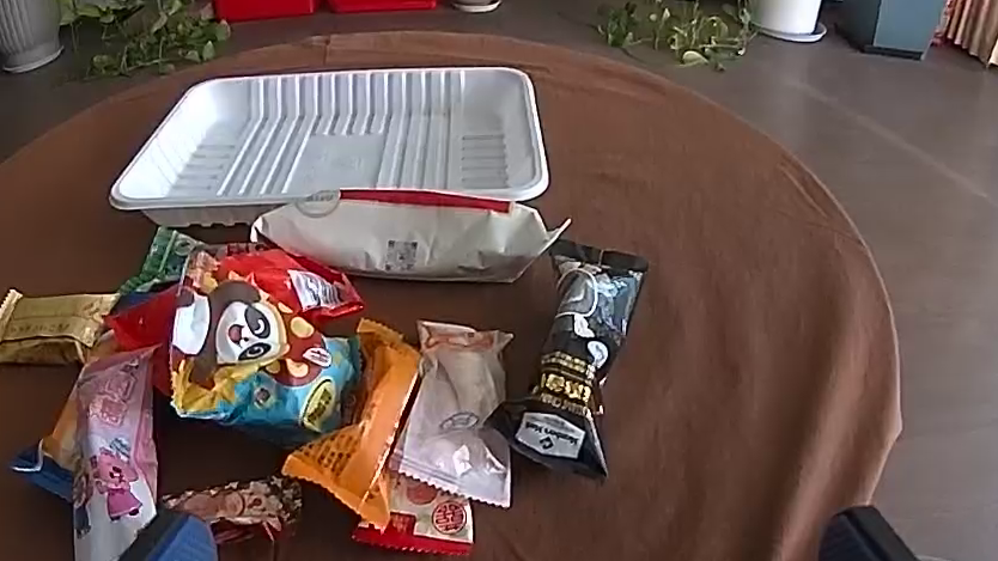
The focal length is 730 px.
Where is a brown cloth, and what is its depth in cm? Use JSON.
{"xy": [750, 311], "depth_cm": 39.0}
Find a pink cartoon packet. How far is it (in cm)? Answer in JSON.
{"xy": [110, 444], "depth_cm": 21.2}
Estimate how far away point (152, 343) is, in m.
0.25
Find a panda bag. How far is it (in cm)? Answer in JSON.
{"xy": [256, 352], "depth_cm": 21.6}
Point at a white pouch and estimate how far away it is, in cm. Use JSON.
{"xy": [413, 241], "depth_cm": 37.2}
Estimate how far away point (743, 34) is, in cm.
203.0
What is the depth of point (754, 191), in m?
0.49
